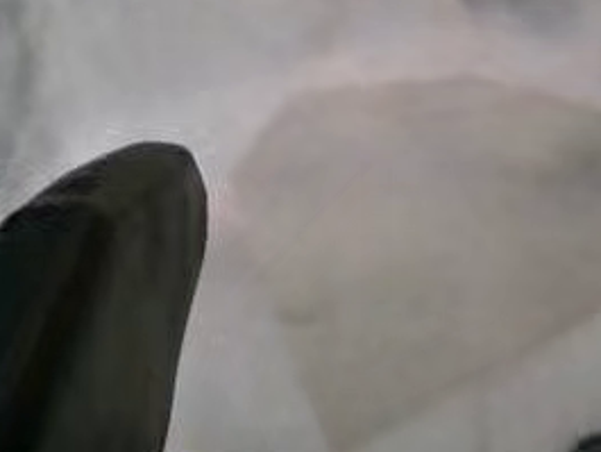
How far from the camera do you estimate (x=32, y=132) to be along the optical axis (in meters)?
0.749

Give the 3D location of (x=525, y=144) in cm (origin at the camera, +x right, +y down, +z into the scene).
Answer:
(16.9, -6.1, 67.4)

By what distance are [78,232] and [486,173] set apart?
625 millimetres

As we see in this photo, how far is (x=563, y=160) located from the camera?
0.668 metres

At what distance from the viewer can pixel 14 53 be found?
76.7 cm

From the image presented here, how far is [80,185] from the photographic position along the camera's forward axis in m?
0.083

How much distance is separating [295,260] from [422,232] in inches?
3.85

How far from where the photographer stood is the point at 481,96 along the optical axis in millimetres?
683

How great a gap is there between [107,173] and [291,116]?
2.053ft

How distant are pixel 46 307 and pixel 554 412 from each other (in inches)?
24.99

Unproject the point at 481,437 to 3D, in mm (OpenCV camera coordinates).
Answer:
(130, 149, 662)

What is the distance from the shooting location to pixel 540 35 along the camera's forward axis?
679 mm

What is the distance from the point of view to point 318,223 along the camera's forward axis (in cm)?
69.6

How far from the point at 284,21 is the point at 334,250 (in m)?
0.187

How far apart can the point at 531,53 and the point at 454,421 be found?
0.912 ft

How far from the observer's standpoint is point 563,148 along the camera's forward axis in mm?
669

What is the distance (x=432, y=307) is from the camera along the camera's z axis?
26.59 inches

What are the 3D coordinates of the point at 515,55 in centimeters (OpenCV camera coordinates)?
(16.6, -13.0, 68.1)
